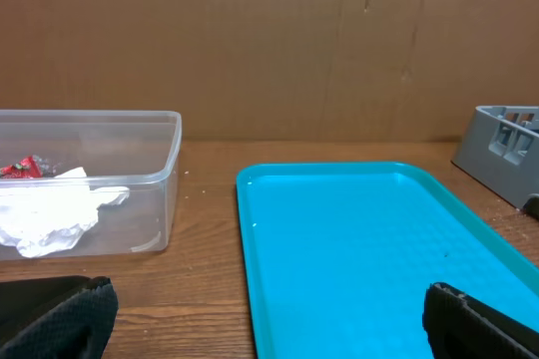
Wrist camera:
Question: Along the gripper's pointing direction, how far is the fingertip plane from the teal tray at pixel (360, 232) in inches? Digits only.
Answer: 10

Question: Give the lateral move that would center the gripper on the teal tray. Use inches. Digits only. Use signs: + is right.
Answer: 4

